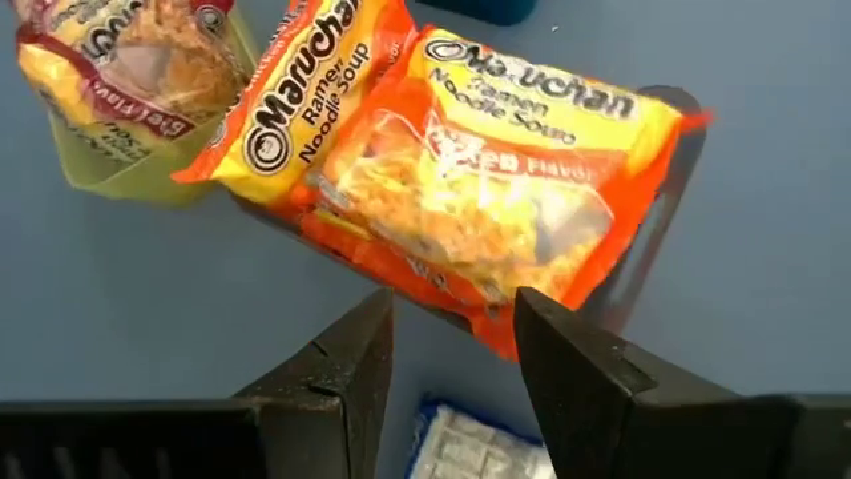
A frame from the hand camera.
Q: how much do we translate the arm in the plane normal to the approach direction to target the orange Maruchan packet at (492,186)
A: Right: 1.4 cm / up: 1.9 cm.
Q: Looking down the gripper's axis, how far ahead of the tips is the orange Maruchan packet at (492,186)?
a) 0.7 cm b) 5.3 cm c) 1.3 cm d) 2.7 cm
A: b) 5.3 cm
